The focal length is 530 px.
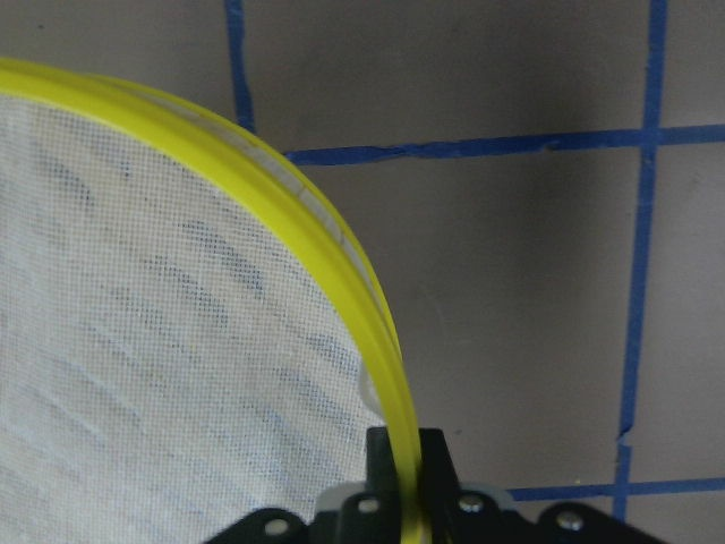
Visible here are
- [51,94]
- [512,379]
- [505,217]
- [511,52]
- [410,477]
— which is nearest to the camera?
[51,94]

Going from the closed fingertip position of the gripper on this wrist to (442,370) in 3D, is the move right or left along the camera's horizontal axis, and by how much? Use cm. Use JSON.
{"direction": "right", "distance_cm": 3.9}

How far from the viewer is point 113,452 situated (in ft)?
0.554

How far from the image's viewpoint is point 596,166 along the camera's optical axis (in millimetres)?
312

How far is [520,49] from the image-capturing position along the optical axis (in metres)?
0.297

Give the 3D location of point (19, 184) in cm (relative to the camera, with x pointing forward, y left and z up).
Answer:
(14.5, 9.5, 2.4)

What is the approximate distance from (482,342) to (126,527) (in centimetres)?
23.1

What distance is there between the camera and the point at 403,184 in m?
0.317

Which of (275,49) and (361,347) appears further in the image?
(275,49)

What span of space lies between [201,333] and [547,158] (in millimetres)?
236

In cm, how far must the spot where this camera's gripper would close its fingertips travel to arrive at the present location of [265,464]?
4.3

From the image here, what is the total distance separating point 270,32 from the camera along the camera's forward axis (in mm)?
297

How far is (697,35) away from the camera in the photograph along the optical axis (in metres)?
0.294

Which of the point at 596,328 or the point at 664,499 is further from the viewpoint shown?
the point at 664,499

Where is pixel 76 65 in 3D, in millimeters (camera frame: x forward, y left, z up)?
(303, 167, 120)

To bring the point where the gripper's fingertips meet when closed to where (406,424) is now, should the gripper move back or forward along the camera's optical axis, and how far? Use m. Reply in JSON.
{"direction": "back", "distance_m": 0.033}

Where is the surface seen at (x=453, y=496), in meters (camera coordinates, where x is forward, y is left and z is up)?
(0.117, -0.020, -0.050)

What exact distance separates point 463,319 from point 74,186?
0.246m

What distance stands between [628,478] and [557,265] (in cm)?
16.3

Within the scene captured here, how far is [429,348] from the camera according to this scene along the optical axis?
34.2 centimetres

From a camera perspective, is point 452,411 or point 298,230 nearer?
point 298,230

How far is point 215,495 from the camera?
0.553ft

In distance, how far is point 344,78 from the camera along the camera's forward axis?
0.994 feet

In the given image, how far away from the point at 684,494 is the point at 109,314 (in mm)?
392

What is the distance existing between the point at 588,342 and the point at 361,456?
0.761 ft

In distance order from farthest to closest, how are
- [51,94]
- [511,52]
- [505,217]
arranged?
[505,217] → [511,52] → [51,94]

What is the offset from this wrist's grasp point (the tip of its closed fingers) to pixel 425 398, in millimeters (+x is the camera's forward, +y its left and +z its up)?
(191, -28, -26)
